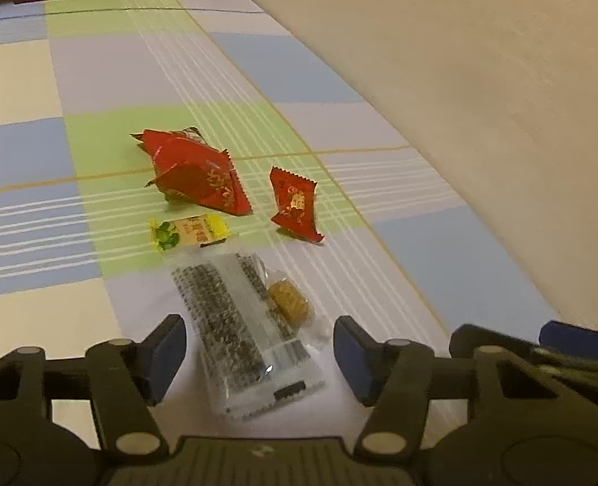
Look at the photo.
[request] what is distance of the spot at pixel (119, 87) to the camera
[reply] Roughly 30.9 cm.
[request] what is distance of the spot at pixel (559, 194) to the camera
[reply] Roughly 28.5 cm.
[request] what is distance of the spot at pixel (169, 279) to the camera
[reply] Roughly 21.3 cm.
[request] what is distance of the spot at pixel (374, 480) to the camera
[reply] Roughly 5.5 cm.
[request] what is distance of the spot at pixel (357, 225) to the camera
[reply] Roughly 28.8 cm.
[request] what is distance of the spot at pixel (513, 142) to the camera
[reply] Roughly 30.8 cm.
